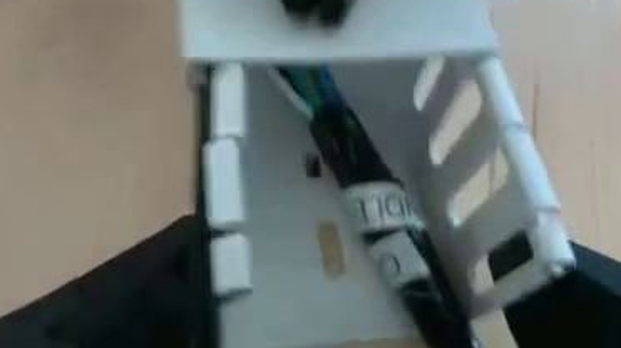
Where along the depth axis is pixel [456, 49], counting from the camera, in m? Just the number.

0.095

Quick one: depth of pixel [620, 61], in m? Just the number.

0.176

Determine whether pixel [49, 27] is positioned farther from the camera than pixel [586, 32].

No.

